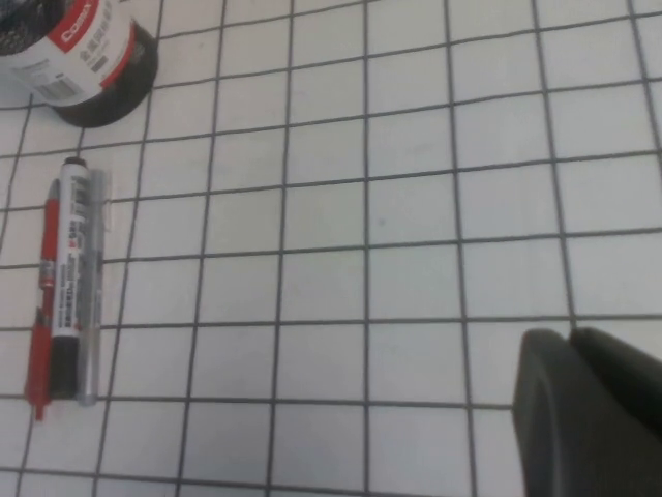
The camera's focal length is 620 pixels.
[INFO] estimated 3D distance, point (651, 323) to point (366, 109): 0.187 m
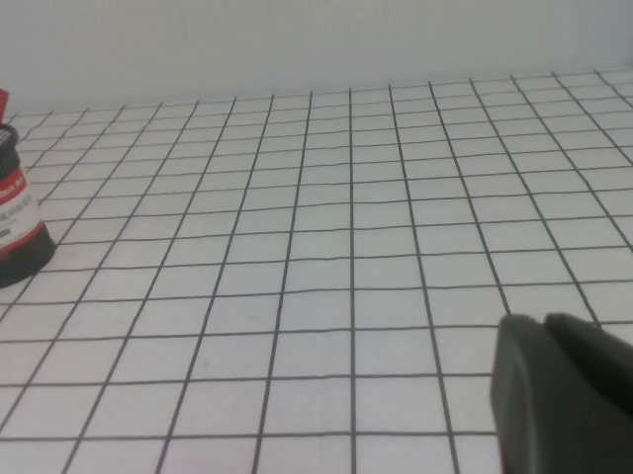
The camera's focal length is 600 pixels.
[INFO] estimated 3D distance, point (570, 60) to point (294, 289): 0.512 m
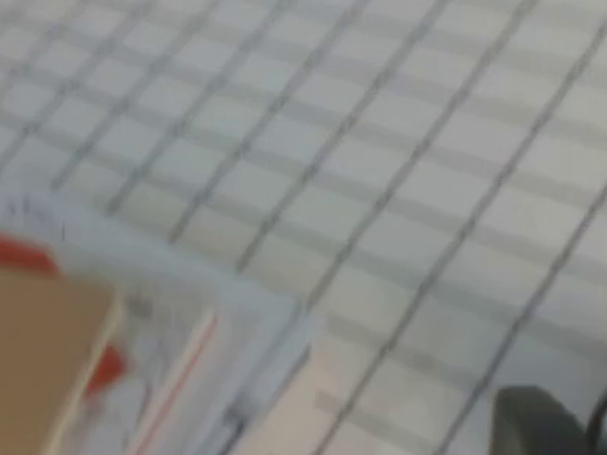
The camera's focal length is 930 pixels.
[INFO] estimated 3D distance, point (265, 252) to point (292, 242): 0.017 m
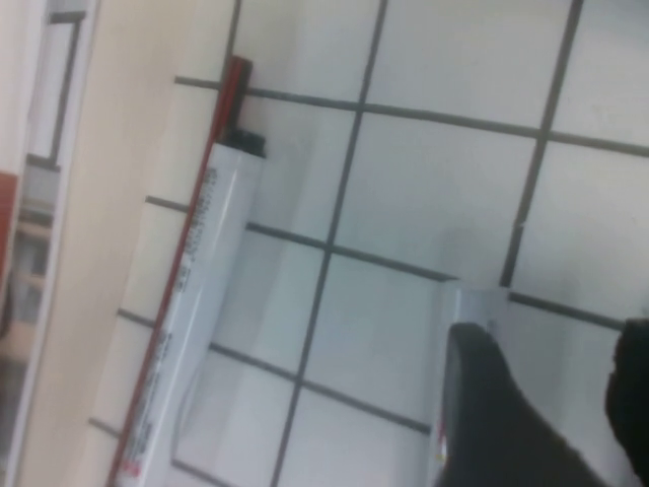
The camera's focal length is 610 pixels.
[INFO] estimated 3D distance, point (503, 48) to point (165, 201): 0.121 m
